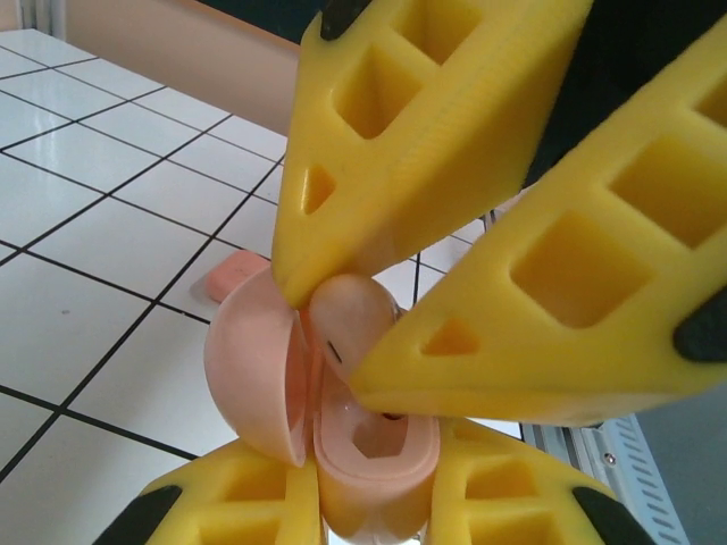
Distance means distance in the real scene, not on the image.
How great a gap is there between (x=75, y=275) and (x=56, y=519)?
0.562 ft

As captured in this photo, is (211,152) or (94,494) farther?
(211,152)

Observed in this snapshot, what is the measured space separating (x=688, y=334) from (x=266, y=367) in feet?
0.162

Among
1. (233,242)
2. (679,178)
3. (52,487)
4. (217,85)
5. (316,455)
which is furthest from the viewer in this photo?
(217,85)

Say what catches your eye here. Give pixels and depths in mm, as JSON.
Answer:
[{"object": "charging case", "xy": [375, 460], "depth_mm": 66}]

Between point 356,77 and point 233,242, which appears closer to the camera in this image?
point 356,77

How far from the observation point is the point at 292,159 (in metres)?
0.062

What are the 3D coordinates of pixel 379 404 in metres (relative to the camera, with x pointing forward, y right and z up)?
(0.058, 0.002, -0.017)

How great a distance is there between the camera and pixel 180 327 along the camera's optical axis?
12.46 inches

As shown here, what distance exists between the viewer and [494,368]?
0.156 ft

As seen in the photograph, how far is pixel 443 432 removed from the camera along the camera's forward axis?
0.250 feet

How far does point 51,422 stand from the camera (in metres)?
0.237

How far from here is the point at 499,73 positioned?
0.053 m

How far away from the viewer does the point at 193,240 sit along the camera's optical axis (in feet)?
1.298

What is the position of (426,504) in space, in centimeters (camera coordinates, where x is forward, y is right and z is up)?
(6.8, 1.0, -3.5)

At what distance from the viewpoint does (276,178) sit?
21.28 inches

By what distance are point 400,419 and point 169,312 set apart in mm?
290

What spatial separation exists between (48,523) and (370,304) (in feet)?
0.752
